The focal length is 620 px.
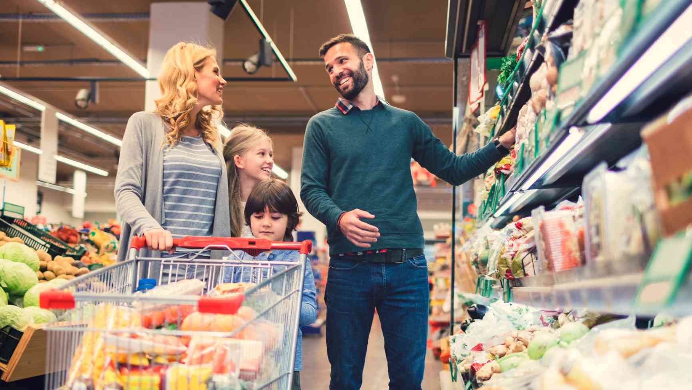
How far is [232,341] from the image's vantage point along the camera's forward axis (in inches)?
57.1

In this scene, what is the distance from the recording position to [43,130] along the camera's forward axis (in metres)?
10.9

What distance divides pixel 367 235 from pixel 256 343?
28.9 inches

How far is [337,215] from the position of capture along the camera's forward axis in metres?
2.23

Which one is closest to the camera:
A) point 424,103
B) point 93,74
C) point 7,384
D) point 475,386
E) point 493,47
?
point 475,386

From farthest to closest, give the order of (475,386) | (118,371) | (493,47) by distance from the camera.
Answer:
1. (493,47)
2. (475,386)
3. (118,371)

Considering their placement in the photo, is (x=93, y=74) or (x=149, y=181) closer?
(x=149, y=181)

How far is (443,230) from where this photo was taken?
29.4 feet

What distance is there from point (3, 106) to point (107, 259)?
9.76 metres

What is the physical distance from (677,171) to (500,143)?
1.69 metres

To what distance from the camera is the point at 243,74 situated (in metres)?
11.2

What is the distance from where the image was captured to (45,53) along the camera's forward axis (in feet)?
34.3

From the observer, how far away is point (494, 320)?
2863 mm

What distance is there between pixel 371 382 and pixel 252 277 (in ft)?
11.6

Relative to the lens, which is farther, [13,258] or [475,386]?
[13,258]

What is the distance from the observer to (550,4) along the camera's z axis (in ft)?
5.12

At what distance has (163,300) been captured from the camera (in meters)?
1.34

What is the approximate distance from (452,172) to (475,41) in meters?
1.44

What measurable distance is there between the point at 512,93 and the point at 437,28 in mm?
7087

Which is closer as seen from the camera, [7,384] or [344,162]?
[344,162]

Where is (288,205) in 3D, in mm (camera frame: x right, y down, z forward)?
(-231, 44, 2504)

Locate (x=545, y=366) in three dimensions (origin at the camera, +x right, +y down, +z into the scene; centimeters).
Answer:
(51, 44, 160)

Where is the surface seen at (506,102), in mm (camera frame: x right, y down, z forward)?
(641, -368, 2483)
